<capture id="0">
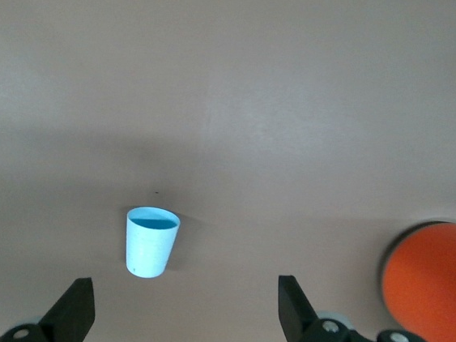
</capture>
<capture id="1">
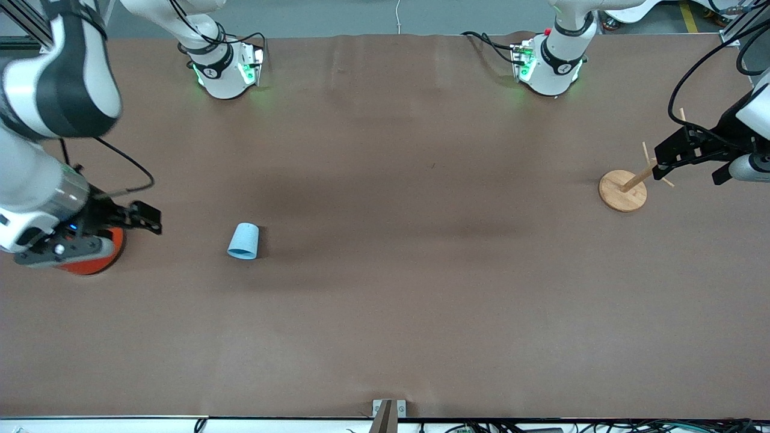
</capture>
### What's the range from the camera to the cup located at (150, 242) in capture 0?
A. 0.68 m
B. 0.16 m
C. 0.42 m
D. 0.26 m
C

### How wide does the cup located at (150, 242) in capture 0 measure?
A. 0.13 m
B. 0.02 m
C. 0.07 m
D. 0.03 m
C

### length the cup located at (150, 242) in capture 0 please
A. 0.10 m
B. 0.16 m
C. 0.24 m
A

